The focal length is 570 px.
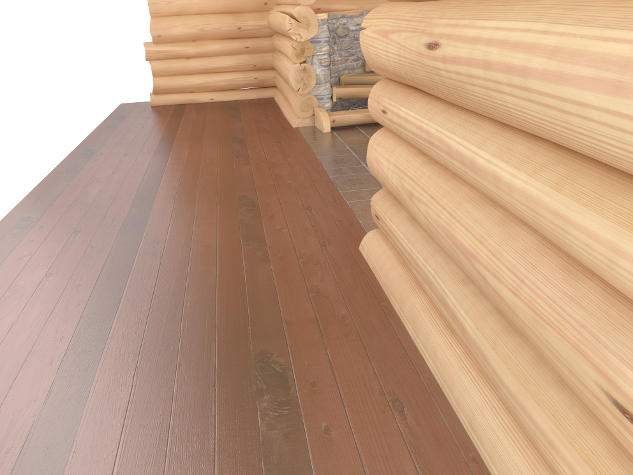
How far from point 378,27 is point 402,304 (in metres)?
1.58

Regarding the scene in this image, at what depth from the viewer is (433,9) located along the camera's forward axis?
256 cm

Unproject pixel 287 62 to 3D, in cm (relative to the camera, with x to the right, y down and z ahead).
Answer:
(-44, -262, 850)

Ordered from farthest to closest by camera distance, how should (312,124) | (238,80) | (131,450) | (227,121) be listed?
1. (238,80)
2. (227,121)
3. (312,124)
4. (131,450)

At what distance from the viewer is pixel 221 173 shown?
6.10m

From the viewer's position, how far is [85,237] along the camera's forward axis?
179 inches

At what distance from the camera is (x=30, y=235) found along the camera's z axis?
464 cm

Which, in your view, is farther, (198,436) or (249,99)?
(249,99)

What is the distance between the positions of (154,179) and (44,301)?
8.68 feet

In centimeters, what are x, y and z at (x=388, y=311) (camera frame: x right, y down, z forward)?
(41, 42, 323)

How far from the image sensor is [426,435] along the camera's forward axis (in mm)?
2296

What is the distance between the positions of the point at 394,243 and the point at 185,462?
5.89ft

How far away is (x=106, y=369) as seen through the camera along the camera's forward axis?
2.84m

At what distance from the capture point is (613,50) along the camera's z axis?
1.31 metres

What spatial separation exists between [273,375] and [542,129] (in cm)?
168

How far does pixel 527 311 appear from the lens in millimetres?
1792

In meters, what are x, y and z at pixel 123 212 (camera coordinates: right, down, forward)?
(-1.73, -0.23, 5.07)

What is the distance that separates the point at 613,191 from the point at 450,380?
127cm

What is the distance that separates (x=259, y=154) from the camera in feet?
22.2

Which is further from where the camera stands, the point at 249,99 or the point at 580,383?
the point at 249,99

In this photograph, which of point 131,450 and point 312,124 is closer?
point 131,450

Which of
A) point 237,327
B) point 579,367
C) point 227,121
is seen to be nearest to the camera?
point 579,367

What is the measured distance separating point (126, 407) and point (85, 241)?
226 cm
